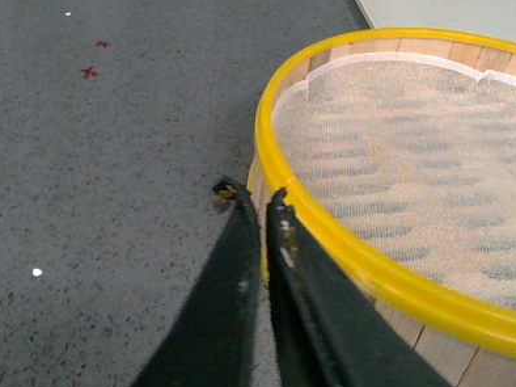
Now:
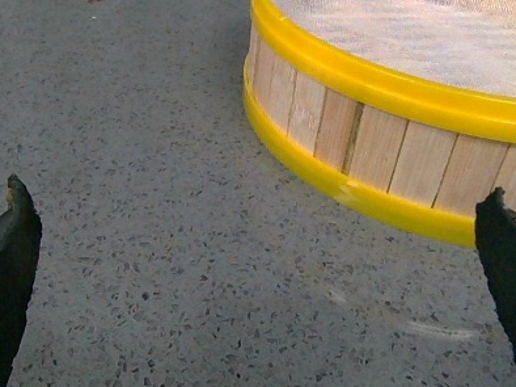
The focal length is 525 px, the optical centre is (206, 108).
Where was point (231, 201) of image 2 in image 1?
hidden
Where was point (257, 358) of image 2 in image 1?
out of view
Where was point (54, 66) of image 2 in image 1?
[47, 174]
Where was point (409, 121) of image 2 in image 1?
[425, 326]
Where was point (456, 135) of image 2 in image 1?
[477, 348]
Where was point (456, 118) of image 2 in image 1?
[478, 335]
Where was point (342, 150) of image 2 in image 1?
hidden
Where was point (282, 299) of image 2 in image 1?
out of view
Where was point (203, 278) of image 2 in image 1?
out of view
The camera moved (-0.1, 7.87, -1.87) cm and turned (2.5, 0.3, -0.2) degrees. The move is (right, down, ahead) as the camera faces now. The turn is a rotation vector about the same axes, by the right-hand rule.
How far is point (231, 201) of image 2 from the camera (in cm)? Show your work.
Match in image 1: hidden, so can't triangulate
Estimated depth ≈ 22.9 cm
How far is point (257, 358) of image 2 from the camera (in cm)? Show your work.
Match in image 1: out of view, so can't triangulate
Estimated depth ≈ 16.7 cm
